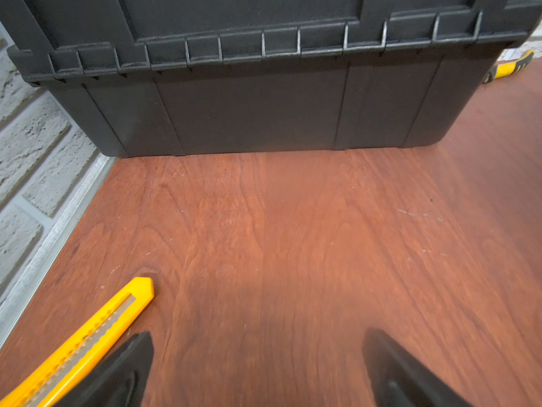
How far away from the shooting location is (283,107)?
0.22 metres

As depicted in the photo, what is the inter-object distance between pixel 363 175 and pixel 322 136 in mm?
58

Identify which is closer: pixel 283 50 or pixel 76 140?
pixel 283 50

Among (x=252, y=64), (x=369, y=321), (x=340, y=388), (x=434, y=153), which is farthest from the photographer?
(x=434, y=153)

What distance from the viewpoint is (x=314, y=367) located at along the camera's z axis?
5.84 inches

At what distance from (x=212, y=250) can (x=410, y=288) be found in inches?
6.41

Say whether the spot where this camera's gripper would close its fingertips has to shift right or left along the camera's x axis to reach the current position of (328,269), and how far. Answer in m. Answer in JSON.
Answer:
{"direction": "right", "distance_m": 0.051}

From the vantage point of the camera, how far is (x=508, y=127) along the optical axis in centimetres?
27.4

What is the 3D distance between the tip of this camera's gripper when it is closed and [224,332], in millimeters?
86

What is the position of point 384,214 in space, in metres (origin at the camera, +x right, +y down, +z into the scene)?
(0.104, 0.010, 0.215)

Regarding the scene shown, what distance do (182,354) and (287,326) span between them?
77 millimetres

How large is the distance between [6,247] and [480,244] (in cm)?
42.4

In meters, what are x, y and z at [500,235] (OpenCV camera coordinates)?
(0.187, 0.024, 0.195)

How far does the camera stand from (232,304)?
177 millimetres

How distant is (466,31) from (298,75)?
115 millimetres

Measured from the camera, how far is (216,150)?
10.71 inches

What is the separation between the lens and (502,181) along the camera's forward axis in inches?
8.98

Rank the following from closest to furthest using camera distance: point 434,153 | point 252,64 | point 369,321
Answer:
point 369,321, point 252,64, point 434,153

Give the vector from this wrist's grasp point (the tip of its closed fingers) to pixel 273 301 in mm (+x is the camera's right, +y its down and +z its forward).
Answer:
(6, 19, 83)

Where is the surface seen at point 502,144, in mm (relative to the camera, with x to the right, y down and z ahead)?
(248, -59, 259)

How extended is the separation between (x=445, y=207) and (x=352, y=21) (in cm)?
16.6

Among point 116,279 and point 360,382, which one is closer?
point 360,382

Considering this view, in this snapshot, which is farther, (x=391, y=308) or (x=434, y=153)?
(x=434, y=153)

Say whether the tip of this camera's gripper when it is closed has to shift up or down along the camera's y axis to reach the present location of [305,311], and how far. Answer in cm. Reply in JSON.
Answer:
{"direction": "down", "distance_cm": 2.3}

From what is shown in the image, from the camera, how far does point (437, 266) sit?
18.2cm

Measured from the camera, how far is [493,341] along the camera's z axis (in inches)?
5.95

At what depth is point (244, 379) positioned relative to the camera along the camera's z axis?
5.78 inches
